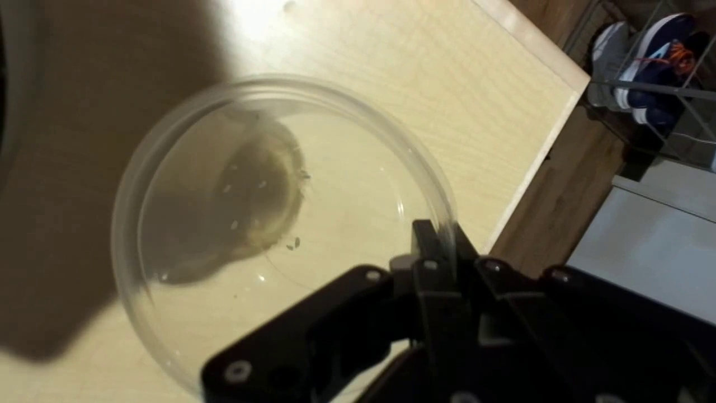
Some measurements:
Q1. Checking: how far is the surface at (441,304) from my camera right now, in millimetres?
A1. Roughly 99 mm.

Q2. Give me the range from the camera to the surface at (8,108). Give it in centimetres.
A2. Roughly 23.1 cm.

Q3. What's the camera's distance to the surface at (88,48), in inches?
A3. Roughly 9.5 in.

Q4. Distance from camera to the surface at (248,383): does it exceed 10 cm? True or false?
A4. False.

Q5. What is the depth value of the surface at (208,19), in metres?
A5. Roughly 0.261 m.

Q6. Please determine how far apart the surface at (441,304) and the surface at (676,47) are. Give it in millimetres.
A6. Roughly 1589 mm.

